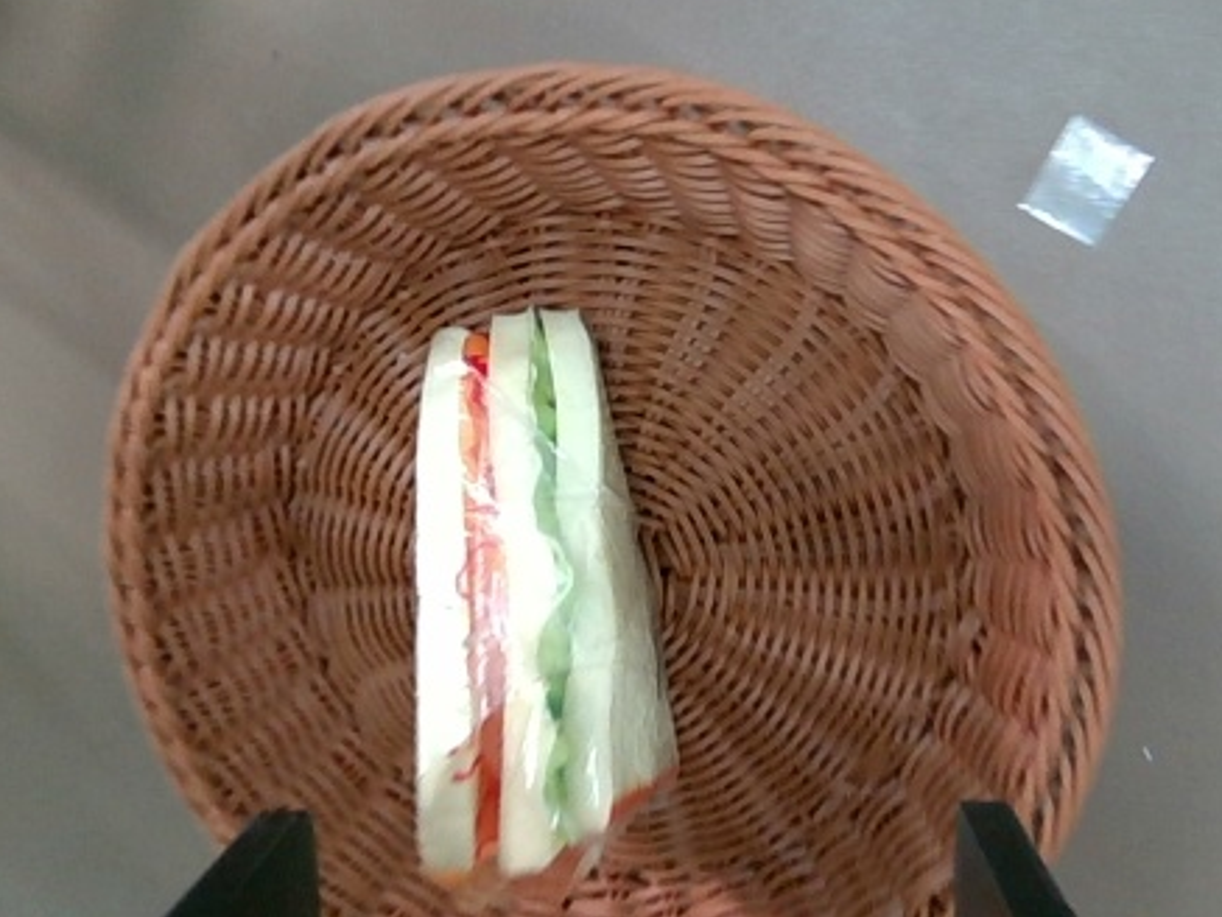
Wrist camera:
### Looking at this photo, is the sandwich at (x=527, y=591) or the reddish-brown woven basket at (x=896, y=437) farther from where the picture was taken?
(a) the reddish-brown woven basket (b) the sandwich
a

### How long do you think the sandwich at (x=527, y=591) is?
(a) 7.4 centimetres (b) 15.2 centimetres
b

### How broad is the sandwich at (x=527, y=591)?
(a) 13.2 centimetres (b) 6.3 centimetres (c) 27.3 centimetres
b

